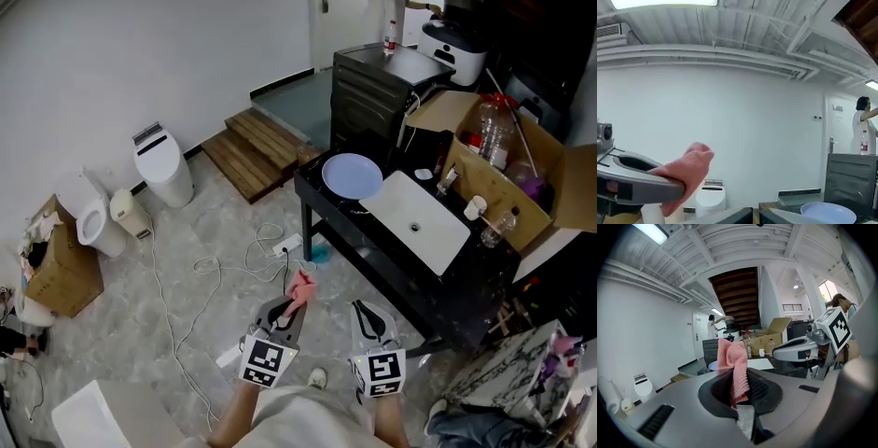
1. Estimate the camera's range to the plate @ 828,214. Round it.
Looks like 0.5 m.
2. Is it more than 2 m from the camera to point 807,81? (yes/no)
Yes.
3. Tell me how far into the scene point 746,168 sits, measured from the camera. Round it.
Roughly 2.2 m from the viewpoint.
4. Would you say point 800,192 sits under 3.3 m away from the camera? (yes/no)
Yes.
5. I'd like the distance from the camera to point 815,77. Round it.
About 2.7 m.
6. Any idea how far the plate @ 828,214 is from point 868,59? Round it.
~2.8 m
